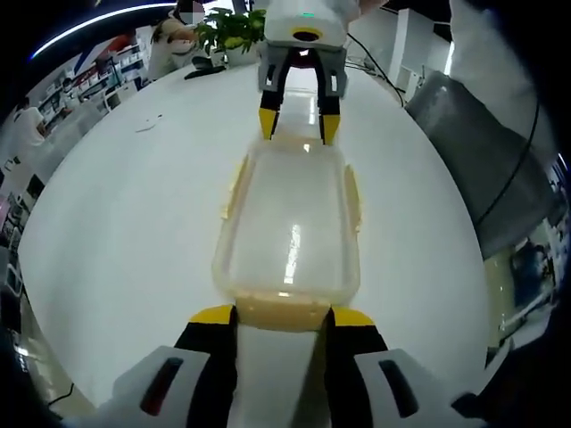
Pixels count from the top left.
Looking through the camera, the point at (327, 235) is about 15 centimetres away.
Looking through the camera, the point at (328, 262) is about 14 centimetres away.
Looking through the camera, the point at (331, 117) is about 18 centimetres away.
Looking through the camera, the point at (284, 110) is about 29 centimetres away.
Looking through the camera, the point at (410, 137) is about 27 centimetres away.
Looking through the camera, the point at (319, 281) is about 13 centimetres away.
